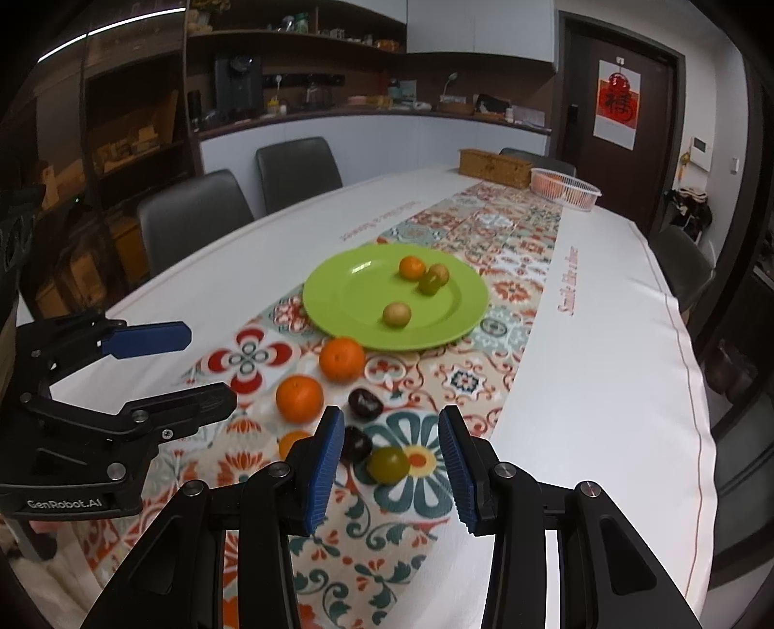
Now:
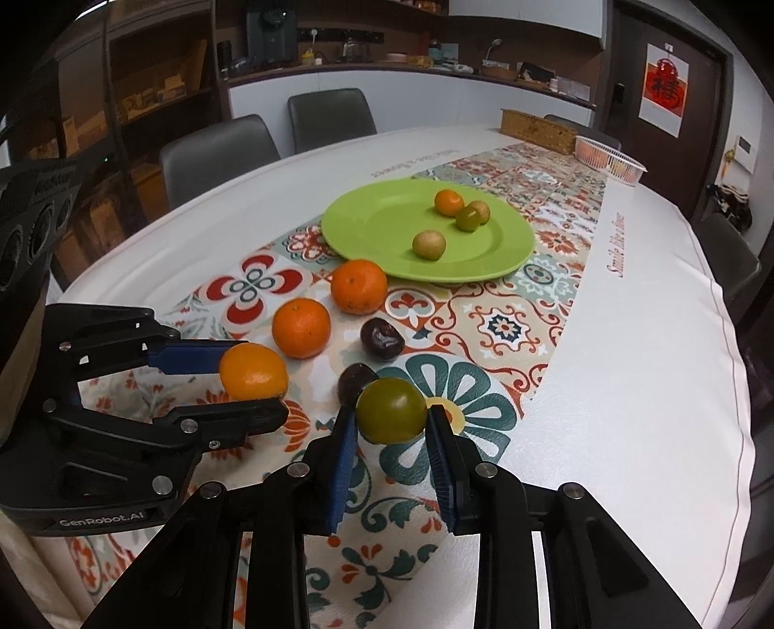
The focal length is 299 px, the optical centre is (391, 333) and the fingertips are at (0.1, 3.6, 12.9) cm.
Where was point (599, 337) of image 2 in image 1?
[548, 377]
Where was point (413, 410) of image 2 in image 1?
[398, 455]
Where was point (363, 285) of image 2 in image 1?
[346, 360]
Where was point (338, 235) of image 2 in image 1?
[318, 310]
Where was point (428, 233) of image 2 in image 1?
[395, 305]
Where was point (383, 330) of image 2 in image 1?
[366, 397]
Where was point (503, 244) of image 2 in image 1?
[461, 304]
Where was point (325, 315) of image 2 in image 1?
[318, 388]
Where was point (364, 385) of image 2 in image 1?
[356, 442]
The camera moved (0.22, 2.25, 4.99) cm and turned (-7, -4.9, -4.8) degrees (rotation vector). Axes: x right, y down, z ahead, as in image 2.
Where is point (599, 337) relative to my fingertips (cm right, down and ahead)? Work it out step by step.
In image 1: (548, 377)
Lens distortion: too large to triangulate
Depth by eye ≈ 20.7 cm
Right of the camera ≈ 17.4 cm
Down from the camera ≈ 0.4 cm
From the fingertips = (right, down, depth) − fingertips = (17.4, 0.4, 20.7) − (0.1, 3.6, 12.9) = (17.3, -3.2, 7.8) cm
Is that point where the fingertips would close? no
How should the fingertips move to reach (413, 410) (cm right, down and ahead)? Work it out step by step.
In image 1: (398, 455)
Lens distortion: too large to triangulate
Depth by eye ≈ 11.4 cm
Right of the camera = (x − centre x) × depth ÷ focal length = (413 − 391) × 11.4 ÷ 299 = 0.8 cm
Down from the camera = (y − centre y) × depth ÷ focal length = (410 − 333) × 11.4 ÷ 299 = 2.9 cm
From the fingertips = (right, down, depth) − fingertips = (0.8, 2.9, 11.4) − (0.1, 3.6, 12.9) = (0.7, -0.7, -1.5) cm
Is that point where the fingertips would close? maybe
